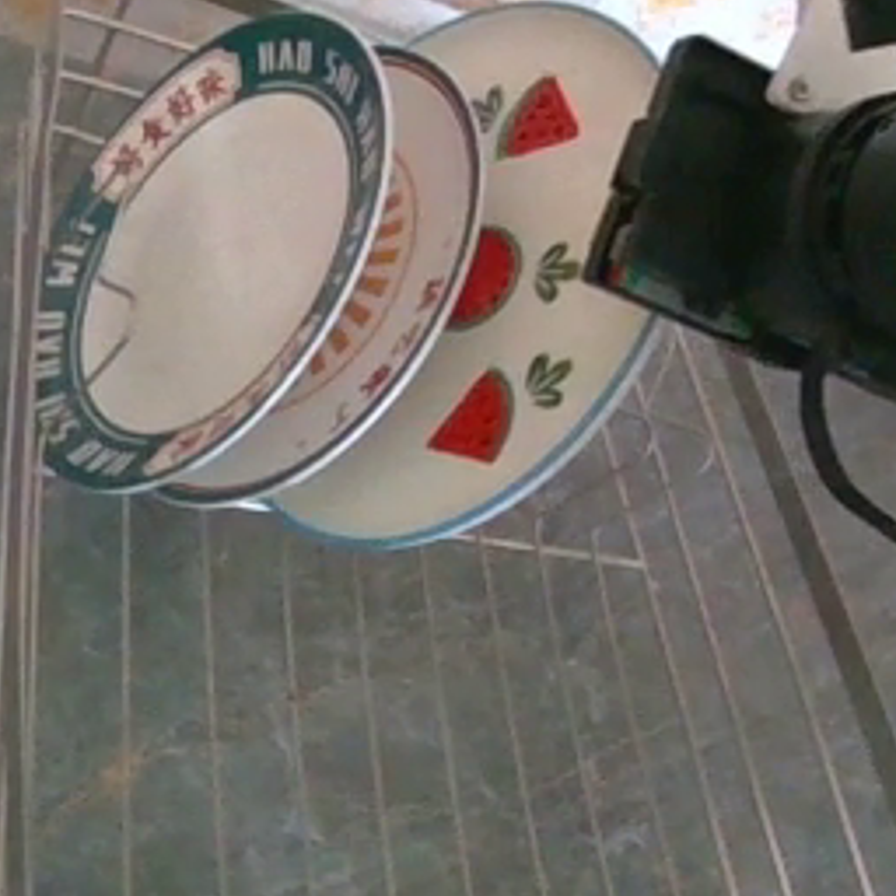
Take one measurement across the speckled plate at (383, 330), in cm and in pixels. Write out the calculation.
Real size: about 14.7 cm
Edges: (261, 491), (458, 93)
Size in the image = sqrt((458 - 261)^2 + (491 - 93)^2) = 444 px
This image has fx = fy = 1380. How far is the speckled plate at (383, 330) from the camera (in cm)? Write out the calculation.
Depth = focal length * real size / size in the image = 1380 * 14.7 / 444 = 45.7 cm
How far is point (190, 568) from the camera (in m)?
0.51
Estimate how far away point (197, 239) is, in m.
0.48
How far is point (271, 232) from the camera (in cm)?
46.2
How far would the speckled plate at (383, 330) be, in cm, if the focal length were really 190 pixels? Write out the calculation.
Depth = focal length * real size / size in the image = 190 * 14.7 / 444 = 6.3 cm
